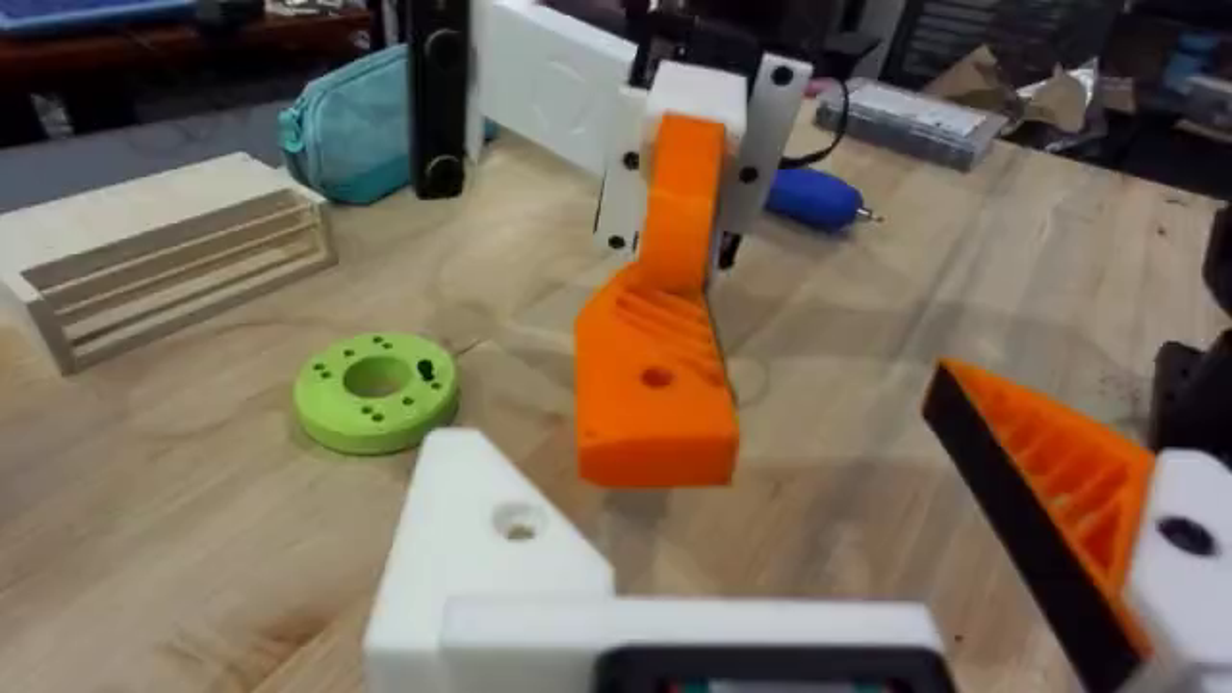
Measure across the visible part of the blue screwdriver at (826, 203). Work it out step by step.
True size ≈ 4.4 cm
Opposite edges: (819, 227), (835, 178)
Size in the image = √((835 − 819)² + (227 − 178)²) = 52 px
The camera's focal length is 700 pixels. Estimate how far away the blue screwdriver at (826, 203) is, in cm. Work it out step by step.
Distance = focal length × true size ÷ size in the image = 700 × 4.4 ÷ 52 = 59.2 cm
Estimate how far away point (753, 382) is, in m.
0.453
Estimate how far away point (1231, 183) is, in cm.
133.4
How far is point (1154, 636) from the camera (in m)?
0.122
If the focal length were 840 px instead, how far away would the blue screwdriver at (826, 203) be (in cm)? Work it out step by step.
Distance = focal length × true size ÷ size in the image = 840 × 4.4 ÷ 52 = 71.1 cm
